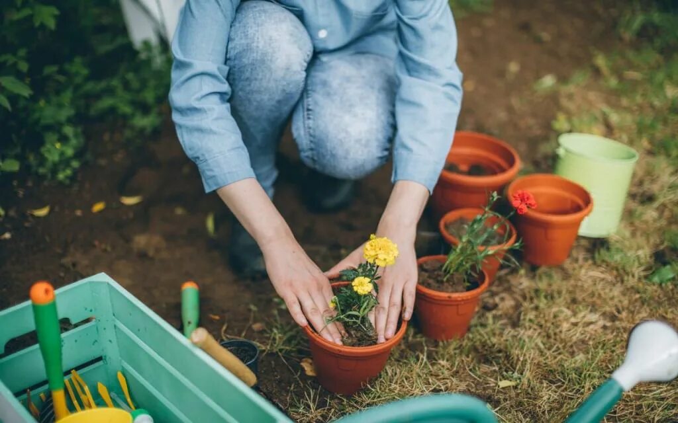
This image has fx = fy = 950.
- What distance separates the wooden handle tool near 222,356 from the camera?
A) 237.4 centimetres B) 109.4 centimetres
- B)
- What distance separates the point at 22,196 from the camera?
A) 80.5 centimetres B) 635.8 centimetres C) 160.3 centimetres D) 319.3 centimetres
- C)
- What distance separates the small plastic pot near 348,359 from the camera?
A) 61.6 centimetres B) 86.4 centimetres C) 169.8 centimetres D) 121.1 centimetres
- D)
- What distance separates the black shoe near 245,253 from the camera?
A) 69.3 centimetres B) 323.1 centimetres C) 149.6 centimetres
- C)
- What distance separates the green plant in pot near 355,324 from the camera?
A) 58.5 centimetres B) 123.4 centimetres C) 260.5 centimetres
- B)
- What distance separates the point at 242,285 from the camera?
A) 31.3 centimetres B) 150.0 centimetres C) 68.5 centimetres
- B)
